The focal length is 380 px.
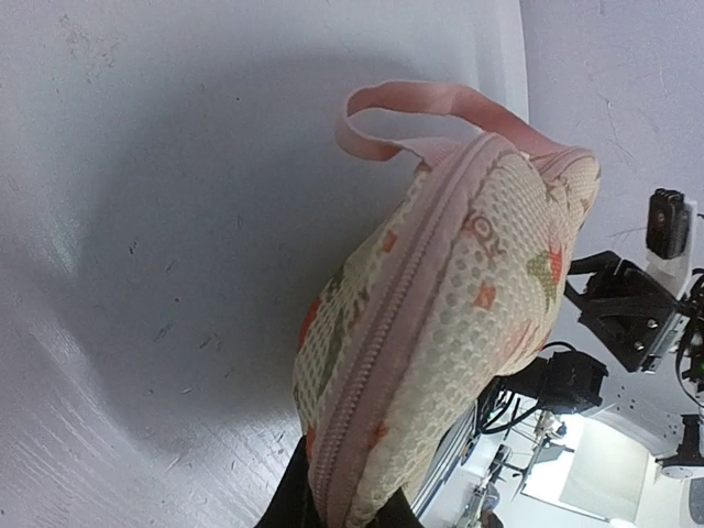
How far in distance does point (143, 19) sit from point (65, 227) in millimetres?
61

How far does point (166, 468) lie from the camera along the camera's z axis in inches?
4.55

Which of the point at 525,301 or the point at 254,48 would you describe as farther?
the point at 254,48

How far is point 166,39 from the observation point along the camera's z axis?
8.7cm

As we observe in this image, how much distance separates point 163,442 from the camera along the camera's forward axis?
0.113m

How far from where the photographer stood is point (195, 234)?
0.112 m

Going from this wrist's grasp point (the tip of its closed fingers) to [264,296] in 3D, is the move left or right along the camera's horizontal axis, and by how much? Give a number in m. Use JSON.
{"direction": "left", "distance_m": 0.029}

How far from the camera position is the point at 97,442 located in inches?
3.64

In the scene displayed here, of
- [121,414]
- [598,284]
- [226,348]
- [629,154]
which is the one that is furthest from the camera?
[629,154]

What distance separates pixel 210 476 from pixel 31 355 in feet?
0.304

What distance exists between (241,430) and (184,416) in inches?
1.28

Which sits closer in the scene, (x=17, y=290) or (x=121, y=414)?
(x=17, y=290)

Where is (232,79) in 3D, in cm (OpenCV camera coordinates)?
(-3.6, -5.8, 10.9)

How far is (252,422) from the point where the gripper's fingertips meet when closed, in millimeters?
70

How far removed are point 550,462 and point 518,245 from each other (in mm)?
3077

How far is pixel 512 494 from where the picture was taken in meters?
2.307

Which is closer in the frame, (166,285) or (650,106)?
(166,285)

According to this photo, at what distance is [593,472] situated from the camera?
10.787 feet

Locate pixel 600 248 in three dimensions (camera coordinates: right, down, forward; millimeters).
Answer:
(399, -16, 491)

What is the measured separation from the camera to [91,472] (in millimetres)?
91

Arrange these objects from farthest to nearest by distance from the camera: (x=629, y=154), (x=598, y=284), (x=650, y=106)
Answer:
1. (x=629, y=154)
2. (x=650, y=106)
3. (x=598, y=284)

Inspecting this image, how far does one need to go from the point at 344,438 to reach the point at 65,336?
8.0 centimetres

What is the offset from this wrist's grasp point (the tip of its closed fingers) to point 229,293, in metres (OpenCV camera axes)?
(-0.039, -0.040, 0.034)

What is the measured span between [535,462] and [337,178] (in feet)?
9.517

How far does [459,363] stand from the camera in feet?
0.197

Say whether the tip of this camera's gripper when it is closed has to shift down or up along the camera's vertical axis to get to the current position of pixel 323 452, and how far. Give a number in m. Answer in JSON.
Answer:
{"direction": "up", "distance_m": 0.018}

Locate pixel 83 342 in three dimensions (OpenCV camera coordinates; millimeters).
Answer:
(-73, 24, 87)
